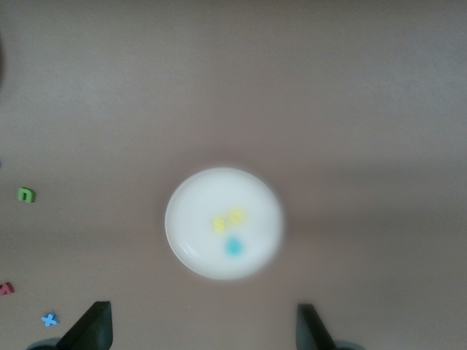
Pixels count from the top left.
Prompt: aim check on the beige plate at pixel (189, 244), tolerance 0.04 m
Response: no

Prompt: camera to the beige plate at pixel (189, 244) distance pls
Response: 0.560 m

